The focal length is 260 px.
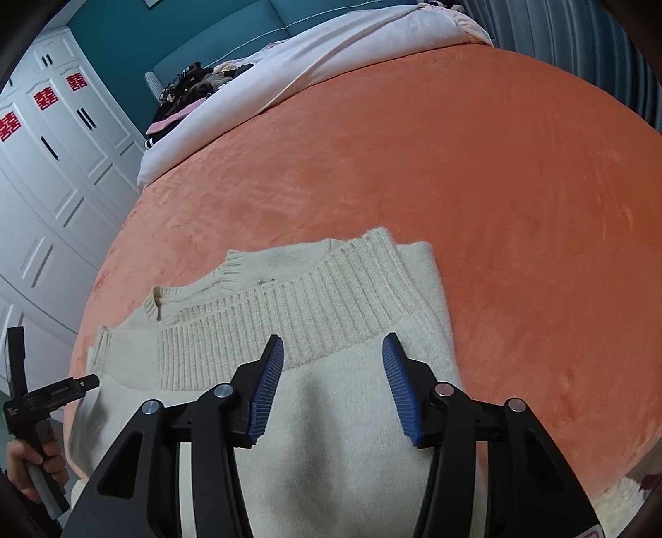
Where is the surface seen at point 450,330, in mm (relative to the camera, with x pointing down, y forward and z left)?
(33, 150, -75)

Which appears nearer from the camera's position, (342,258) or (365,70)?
(342,258)

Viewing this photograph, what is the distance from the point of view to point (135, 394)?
0.206m

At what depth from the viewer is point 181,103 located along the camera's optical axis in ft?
2.715

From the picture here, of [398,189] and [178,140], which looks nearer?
[398,189]

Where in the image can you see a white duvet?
(331, 54)

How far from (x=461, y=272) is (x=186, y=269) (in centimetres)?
33.8

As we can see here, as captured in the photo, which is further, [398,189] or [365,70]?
[365,70]

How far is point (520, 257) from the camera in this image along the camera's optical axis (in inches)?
6.25

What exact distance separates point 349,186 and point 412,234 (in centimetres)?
11.0

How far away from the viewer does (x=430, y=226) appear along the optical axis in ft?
0.683

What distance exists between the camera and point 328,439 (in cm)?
13.1

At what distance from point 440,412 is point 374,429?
0.070 meters

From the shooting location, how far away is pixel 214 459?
0.048 metres

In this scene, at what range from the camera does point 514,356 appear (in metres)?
0.127

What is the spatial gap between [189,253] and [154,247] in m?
0.167

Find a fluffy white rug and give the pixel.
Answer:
(621,497)

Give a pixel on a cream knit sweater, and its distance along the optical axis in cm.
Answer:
[331, 298], 18.5 cm

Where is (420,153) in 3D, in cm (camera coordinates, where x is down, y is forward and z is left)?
(-15.3, 27.3, -10.8)

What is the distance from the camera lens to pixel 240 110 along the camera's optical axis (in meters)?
0.691
